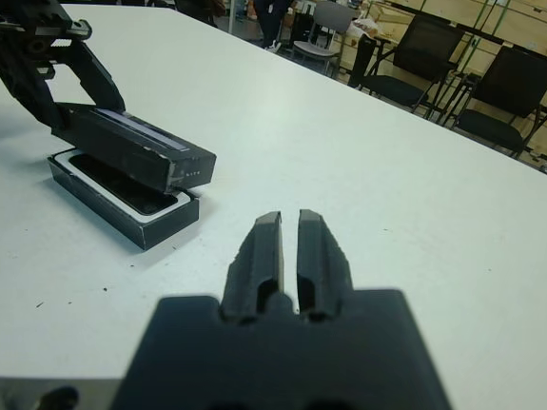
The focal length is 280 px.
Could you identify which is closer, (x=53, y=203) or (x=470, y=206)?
(x=53, y=203)

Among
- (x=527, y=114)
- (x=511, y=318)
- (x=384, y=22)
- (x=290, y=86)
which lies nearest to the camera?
(x=511, y=318)

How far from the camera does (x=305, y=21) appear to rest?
3.139 meters

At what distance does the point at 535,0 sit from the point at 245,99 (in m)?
2.558

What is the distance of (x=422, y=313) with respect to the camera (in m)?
0.200

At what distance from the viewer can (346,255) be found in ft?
0.764

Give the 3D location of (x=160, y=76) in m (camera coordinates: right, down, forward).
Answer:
(-0.173, -0.196, 0.460)

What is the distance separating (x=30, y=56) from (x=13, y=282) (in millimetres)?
172

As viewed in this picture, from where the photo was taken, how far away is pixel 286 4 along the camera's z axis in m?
3.097

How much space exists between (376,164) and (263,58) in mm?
436

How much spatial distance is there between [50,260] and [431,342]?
0.253 metres

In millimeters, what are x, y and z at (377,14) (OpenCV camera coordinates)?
(924, -1686, 2597)

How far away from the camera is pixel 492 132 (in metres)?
1.810

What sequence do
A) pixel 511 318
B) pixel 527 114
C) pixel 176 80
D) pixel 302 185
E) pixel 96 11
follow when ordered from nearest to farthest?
pixel 511 318, pixel 302 185, pixel 176 80, pixel 96 11, pixel 527 114

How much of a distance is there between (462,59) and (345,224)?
2.687m

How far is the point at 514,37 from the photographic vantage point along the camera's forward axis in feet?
6.427

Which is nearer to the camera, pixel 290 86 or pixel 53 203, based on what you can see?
pixel 53 203

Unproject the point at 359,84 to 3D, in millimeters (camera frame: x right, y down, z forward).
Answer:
(690, -967, 2324)

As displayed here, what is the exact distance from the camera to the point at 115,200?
0.199 metres

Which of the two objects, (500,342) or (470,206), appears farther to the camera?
(470,206)

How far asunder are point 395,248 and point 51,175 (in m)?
0.299

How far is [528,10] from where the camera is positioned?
1863 mm

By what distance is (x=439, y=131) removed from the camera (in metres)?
0.538
